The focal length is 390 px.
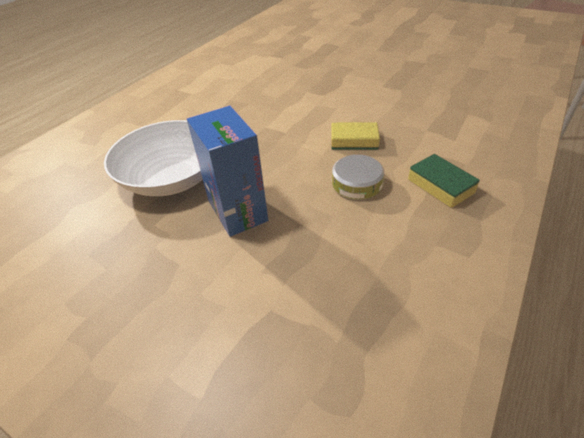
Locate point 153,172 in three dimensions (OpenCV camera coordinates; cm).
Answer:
(-25.2, -8.5, 72.0)

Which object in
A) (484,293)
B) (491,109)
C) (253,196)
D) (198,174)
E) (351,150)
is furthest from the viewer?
(491,109)

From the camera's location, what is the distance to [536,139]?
0.738 metres

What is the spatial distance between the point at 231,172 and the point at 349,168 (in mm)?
213

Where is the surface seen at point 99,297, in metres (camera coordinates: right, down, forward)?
(-0.260, 0.106, 0.534)

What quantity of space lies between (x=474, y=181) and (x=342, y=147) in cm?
24.1

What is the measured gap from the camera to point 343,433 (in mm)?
398

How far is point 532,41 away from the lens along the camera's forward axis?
1048mm

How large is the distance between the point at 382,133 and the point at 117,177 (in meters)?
0.496

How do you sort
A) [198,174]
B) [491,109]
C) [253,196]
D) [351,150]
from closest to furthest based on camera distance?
[253,196] → [198,174] → [351,150] → [491,109]

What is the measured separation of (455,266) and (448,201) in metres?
0.121

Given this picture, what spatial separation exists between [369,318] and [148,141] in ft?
1.708

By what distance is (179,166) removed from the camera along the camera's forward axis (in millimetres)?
730

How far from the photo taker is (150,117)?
872mm

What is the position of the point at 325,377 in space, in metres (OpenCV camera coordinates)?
(0.038, 0.176, 0.440)

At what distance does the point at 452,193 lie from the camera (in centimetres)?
60.3

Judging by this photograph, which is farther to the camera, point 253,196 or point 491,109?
point 491,109

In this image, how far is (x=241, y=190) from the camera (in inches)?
21.81

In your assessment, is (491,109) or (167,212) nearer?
(167,212)

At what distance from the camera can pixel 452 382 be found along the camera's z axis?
42.9 centimetres

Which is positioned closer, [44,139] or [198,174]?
[198,174]

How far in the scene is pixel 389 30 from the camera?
3.805 ft

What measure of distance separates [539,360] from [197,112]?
45.56 inches
